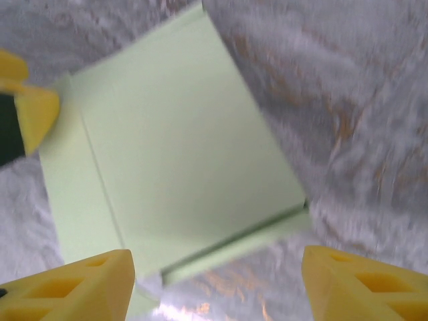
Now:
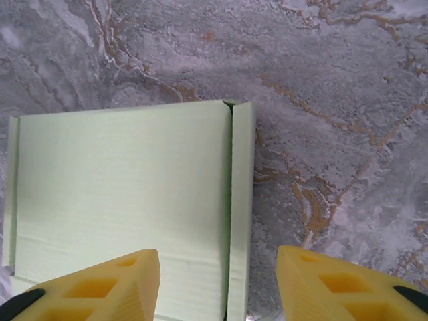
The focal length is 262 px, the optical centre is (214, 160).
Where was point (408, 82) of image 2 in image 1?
[410, 31]
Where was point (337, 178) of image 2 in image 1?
[359, 98]
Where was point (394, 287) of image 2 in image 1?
on the gripper
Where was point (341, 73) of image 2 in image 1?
[362, 26]
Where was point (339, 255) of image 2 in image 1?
[361, 154]
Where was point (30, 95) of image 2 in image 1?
[88, 44]
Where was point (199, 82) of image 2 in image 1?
[250, 32]
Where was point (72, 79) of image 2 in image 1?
[133, 30]
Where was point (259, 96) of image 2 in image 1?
[299, 42]
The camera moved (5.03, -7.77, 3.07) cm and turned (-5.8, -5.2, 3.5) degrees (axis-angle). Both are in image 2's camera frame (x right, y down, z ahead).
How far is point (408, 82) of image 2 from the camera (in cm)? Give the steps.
In image 1: (410, 31)
Lens distortion: small
Without the rotation = (410, 31) rotated by (5.8, 5.2, -3.5) degrees = (454, -31)
Parallax in y = -31 − 82 = -113 px
Pixels from centre = -31 − 160 = -191 px
Depth = (focal length × move down − pixels from centre × move ahead) / parallax = (262 × (-7.77) − (-191) × 3.07) / (-113) = (-2035.74 − (-586.37)) / (-113) = -1449.37 / (-113) = 12.8 cm
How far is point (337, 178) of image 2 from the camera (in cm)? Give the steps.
In image 1: (359, 98)
Lens distortion: small
Without the rotation = (359, 98) rotated by (5.8, 5.2, -3.5) degrees = (392, 54)
Parallax in y = 54 − 178 = -124 px
Pixels from centre = 54 − 160 = -106 px
Depth = (focal length × move down − pixels from centre × move ahead) / parallax = (262 × (-7.77) − (-106) × 3.07) / (-124) = (-2035.74 − (-325.42)) / (-124) = -1710.32 / (-124) = 13.8 cm
